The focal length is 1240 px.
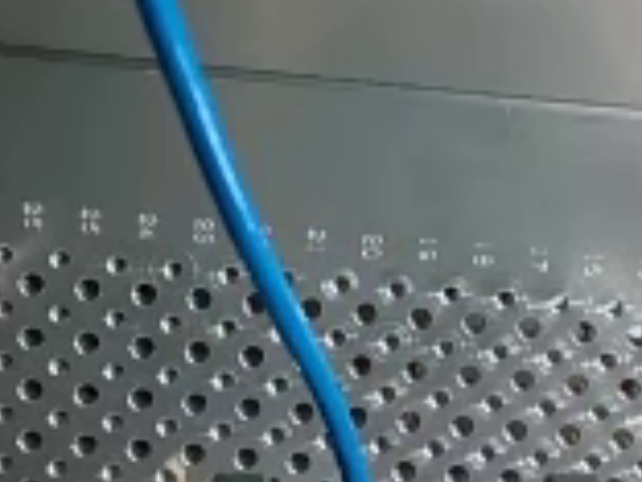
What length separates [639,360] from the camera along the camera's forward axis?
447mm

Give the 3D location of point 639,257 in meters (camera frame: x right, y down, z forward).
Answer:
(0.114, 0.006, 0.440)

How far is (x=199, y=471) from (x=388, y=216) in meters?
0.121

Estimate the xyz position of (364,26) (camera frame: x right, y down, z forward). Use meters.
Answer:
(0.015, -0.072, 0.428)

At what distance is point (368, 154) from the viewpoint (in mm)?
436

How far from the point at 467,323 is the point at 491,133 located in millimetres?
69

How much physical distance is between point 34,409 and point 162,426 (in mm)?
47

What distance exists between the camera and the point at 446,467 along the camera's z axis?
0.459m

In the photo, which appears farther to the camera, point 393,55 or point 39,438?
point 39,438

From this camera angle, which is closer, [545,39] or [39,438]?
[545,39]

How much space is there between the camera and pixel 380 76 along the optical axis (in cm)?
43.1

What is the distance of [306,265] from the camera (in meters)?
0.445

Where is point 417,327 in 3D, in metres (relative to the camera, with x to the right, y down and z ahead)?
(0.035, 0.031, 0.449)

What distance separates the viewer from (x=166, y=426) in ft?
1.519

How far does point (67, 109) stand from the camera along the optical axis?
0.438 m

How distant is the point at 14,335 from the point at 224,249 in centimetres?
8.3

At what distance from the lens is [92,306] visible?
0.451 metres

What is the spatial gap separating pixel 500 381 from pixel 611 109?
0.105m

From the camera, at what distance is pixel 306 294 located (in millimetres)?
447

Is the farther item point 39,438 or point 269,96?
point 39,438
